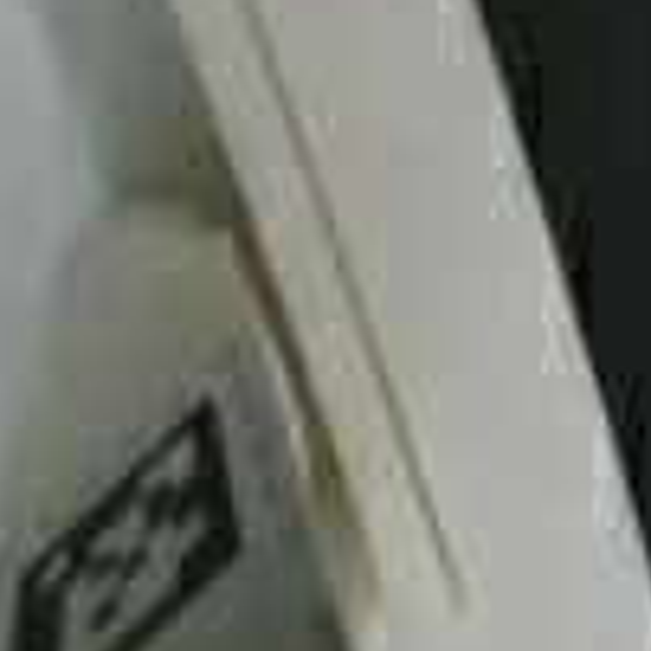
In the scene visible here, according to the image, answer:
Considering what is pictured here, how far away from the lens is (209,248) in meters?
0.114

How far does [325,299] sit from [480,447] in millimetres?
22

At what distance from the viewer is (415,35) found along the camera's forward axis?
11.4cm

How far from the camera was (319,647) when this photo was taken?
0.061 metres

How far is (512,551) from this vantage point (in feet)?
0.416

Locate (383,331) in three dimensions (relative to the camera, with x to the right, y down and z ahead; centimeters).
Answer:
(0.7, 0.0, 11.9)

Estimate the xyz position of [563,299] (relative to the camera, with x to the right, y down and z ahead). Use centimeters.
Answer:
(2.7, -0.2, 12.3)

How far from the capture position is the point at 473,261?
0.394 ft

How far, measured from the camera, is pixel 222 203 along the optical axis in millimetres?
139

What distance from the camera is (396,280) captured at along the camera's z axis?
0.118m

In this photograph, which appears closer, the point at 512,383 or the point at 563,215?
the point at 512,383

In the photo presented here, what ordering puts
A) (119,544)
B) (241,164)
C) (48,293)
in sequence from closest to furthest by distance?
(119,544), (241,164), (48,293)

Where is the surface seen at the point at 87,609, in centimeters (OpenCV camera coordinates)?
(-1.9, 1.3, 7.9)

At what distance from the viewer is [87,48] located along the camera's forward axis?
0.433ft

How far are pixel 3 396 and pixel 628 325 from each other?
0.091 meters

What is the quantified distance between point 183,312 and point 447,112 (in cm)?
3.3

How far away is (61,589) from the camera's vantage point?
0.275ft

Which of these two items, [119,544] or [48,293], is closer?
[119,544]

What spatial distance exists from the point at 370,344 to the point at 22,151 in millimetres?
49

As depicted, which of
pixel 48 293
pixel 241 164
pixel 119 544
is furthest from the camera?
pixel 48 293
